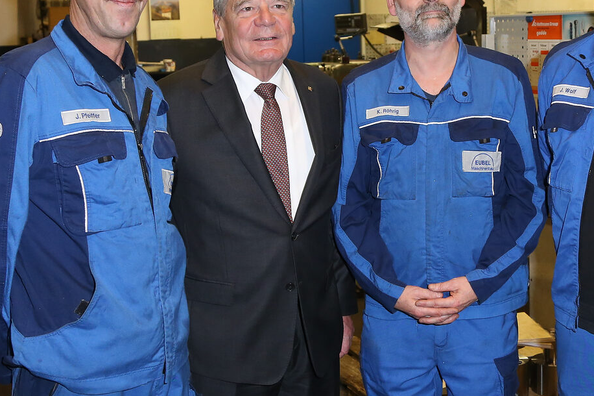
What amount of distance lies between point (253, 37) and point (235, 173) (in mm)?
367

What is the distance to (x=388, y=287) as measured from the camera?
81.5 inches

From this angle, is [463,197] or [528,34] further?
[528,34]

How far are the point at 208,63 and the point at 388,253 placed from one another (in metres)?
0.73

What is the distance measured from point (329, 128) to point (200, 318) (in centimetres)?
63

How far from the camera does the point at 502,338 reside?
2.07m

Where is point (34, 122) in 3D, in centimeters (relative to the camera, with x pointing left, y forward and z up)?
(56, 171, 16)

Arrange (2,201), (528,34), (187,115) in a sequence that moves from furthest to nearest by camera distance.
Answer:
(528,34), (187,115), (2,201)

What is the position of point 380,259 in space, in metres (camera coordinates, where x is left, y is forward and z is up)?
(-0.23, 2.12, -0.17)

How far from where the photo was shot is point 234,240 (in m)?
2.02

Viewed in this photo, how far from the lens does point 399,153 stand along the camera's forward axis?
6.90 ft

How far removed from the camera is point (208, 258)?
2.04m

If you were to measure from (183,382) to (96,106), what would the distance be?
0.70 metres

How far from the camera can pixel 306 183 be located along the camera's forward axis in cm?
207

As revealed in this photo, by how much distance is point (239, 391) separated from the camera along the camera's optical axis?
6.76ft

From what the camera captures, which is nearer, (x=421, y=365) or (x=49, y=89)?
(x=49, y=89)

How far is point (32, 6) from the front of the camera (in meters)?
9.47

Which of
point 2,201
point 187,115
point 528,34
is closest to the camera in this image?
point 2,201

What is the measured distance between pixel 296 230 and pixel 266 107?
350 mm

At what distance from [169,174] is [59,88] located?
339 mm

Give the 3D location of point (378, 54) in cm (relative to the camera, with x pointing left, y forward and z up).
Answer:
(-74, 690, 129)

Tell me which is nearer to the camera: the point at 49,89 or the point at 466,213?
the point at 49,89

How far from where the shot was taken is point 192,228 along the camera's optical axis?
2058 millimetres
